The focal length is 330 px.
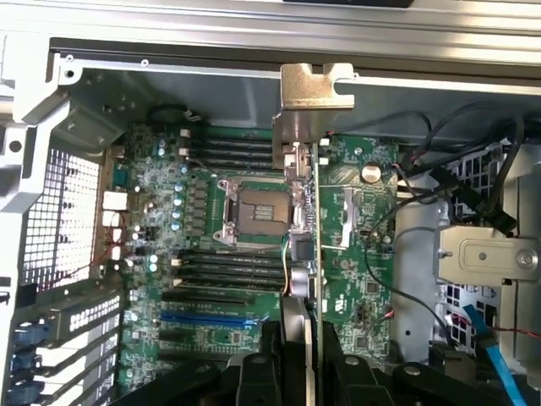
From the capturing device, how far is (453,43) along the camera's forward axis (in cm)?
21.5

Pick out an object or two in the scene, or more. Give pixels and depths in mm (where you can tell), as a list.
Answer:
- processor socket (258,212): 358 mm
- gpu (297,144)
- green motherboard (356,255): 355 mm

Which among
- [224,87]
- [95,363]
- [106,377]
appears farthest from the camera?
[106,377]

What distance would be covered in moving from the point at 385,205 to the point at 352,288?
0.096 meters

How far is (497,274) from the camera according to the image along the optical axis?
271 mm

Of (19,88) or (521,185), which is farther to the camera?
(521,185)

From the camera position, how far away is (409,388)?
8.6 cm

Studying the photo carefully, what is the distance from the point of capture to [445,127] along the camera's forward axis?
30.9cm

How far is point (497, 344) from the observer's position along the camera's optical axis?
26.1cm

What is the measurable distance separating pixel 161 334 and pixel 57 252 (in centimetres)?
14.0

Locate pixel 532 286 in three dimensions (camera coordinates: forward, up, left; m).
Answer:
(0.271, -0.065, -0.216)

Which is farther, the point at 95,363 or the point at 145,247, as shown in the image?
the point at 145,247

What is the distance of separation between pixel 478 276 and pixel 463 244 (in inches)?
1.13

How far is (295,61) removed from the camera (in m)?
0.215

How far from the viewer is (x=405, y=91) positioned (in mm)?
227

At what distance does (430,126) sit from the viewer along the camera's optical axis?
280 millimetres

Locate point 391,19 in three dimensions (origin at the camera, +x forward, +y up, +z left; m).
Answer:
(0.218, 0.124, -0.081)

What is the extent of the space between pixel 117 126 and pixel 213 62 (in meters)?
0.135
